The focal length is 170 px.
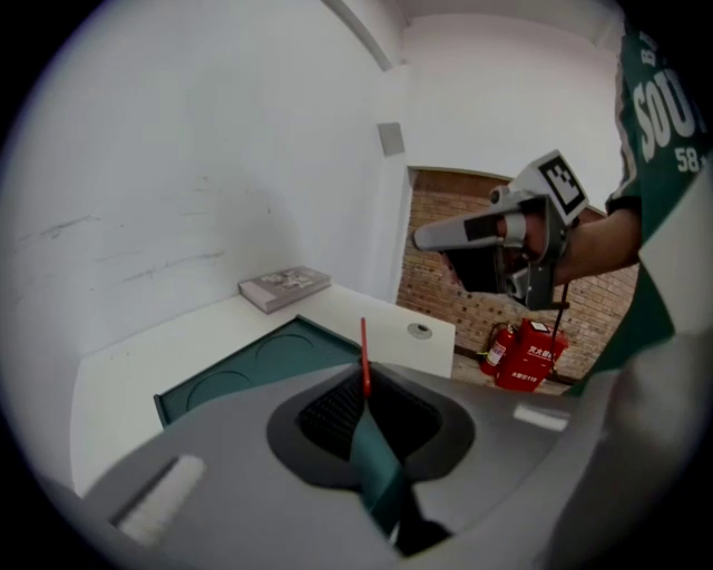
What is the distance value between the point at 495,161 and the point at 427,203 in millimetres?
536

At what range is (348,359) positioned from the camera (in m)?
0.221

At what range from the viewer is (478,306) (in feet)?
3.621

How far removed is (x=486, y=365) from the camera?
1.062 meters

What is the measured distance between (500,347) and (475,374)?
29.4 cm

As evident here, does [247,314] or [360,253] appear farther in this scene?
[360,253]

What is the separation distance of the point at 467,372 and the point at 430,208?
1.295 m

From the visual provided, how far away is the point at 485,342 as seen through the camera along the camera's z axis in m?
1.128

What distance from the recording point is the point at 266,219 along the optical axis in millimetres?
490

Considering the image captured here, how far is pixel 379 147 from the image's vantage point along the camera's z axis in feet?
2.956

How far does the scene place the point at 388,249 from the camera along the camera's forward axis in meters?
1.167

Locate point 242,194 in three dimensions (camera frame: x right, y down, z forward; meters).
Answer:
(-0.331, -0.258, 0.394)

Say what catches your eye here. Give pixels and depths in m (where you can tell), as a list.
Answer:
- box (251, 369): 0.180 m
- red stick (364, 357)

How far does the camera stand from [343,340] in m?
0.243

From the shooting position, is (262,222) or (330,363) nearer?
(330,363)

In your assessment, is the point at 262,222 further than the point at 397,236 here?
No

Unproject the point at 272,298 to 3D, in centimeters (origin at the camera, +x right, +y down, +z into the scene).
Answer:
(-22.4, 4.0, 41.2)

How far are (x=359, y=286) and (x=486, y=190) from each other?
1113 millimetres
